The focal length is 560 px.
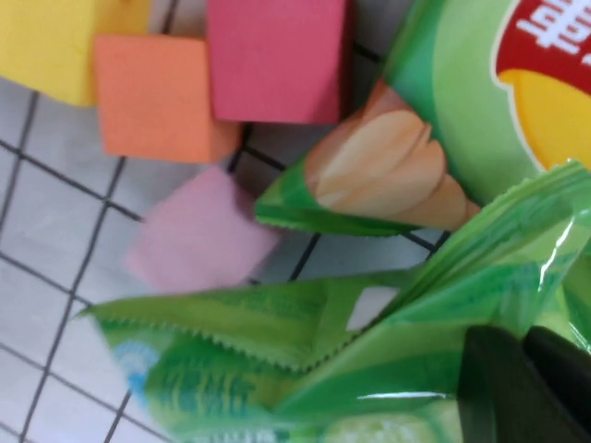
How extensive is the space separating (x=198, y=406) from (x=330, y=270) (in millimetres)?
116

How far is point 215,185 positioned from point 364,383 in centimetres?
11.6

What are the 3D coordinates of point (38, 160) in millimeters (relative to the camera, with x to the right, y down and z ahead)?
(-109, -30, 241)

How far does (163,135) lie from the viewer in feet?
0.546

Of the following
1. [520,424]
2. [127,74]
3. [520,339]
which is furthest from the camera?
[127,74]

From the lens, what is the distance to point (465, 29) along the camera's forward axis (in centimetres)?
13.2

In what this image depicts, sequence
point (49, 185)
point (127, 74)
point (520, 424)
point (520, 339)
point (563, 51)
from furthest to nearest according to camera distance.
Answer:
point (49, 185) > point (127, 74) > point (563, 51) > point (520, 339) > point (520, 424)

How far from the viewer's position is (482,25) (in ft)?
0.429

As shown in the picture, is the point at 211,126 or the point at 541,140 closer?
the point at 541,140

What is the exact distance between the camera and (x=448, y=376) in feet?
0.360

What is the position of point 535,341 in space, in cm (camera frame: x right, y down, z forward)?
(4.4, 2.0, 10.3)

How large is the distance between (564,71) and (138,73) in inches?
4.42

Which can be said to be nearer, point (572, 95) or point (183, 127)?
point (572, 95)

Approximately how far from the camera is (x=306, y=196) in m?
0.150

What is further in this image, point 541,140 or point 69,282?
point 69,282

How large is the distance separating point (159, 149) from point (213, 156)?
0.053 feet

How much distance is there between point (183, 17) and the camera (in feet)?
0.600

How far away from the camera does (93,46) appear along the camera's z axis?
164mm

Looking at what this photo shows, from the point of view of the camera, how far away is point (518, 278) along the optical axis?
4.09 inches

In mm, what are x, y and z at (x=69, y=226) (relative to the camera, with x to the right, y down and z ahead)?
(-99, -2, 249)

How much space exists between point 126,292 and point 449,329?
181mm

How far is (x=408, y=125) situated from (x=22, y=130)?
0.571 feet

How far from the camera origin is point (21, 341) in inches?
11.02
